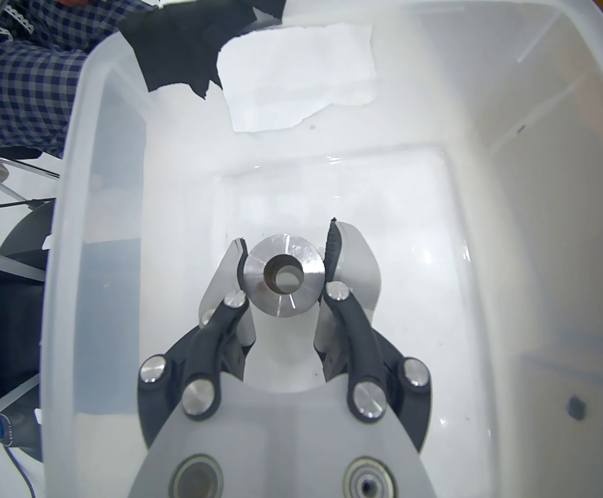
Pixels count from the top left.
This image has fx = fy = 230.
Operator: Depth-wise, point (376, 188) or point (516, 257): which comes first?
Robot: point (516, 257)
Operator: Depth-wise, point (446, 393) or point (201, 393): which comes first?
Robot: point (201, 393)
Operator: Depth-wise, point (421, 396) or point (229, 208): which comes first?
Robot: point (421, 396)
